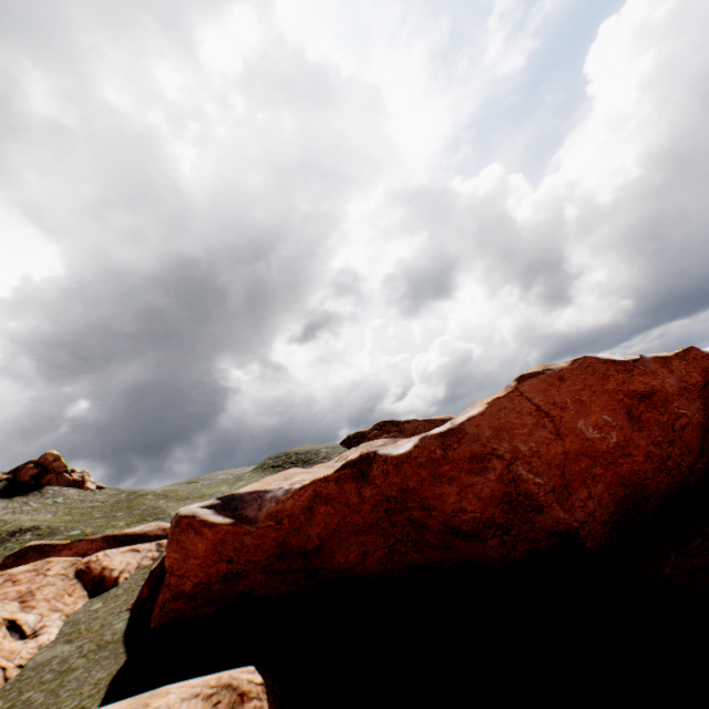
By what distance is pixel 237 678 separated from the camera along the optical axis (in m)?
11.1

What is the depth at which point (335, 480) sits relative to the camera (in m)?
17.5

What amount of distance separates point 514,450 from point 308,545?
435 inches

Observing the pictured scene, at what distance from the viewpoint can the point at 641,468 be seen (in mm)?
17359

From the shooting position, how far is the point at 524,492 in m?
15.9

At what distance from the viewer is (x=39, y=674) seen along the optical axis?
1656 centimetres

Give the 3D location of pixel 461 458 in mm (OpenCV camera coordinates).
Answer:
(4849, 4698, 16078)

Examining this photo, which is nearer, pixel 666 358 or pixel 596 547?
pixel 596 547

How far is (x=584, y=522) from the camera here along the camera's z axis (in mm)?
16375

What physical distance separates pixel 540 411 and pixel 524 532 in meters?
5.64

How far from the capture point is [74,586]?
79.4 ft

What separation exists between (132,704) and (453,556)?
44.0ft

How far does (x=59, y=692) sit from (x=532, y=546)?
21.4m

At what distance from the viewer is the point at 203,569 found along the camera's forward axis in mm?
18531

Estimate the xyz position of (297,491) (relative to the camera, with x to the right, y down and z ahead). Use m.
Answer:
(-2.82, 6.77, 17.55)

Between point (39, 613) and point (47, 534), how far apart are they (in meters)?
24.5

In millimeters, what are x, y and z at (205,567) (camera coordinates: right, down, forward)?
(-7782, 11138, 18516)

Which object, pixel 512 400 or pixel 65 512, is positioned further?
pixel 65 512

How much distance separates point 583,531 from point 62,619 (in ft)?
98.6

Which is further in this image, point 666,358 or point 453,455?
point 666,358

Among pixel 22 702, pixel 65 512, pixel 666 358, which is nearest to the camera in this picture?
pixel 22 702

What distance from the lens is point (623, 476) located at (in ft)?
56.3

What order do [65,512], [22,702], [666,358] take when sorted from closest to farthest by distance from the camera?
[22,702]
[666,358]
[65,512]
